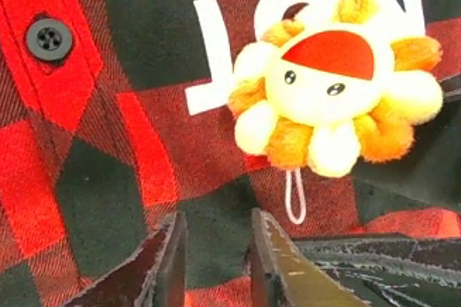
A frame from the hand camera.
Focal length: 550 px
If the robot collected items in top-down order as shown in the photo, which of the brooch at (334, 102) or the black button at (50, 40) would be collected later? the brooch
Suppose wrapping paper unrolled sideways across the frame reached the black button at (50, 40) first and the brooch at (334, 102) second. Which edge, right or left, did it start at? left
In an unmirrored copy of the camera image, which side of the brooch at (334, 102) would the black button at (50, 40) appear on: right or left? left
